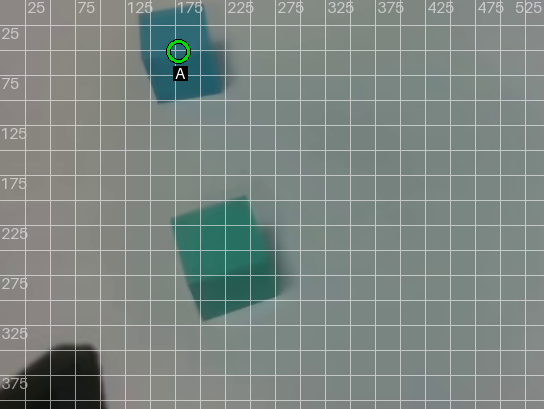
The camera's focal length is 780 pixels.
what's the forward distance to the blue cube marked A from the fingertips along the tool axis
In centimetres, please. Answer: About 33.0 cm.
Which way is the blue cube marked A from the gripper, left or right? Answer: Left.
